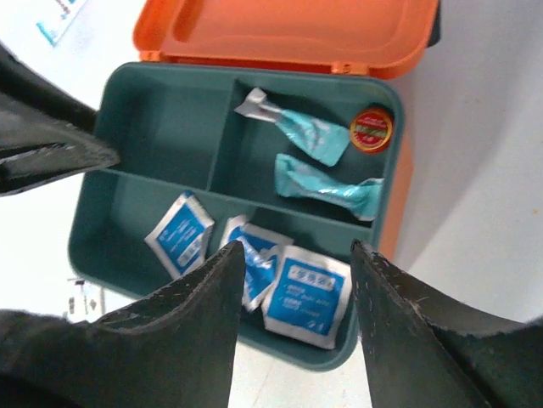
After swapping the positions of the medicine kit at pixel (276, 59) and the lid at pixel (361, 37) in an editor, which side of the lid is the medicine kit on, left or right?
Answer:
right
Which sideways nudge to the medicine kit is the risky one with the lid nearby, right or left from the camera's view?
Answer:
right
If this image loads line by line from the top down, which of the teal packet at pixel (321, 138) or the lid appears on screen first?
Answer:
the lid
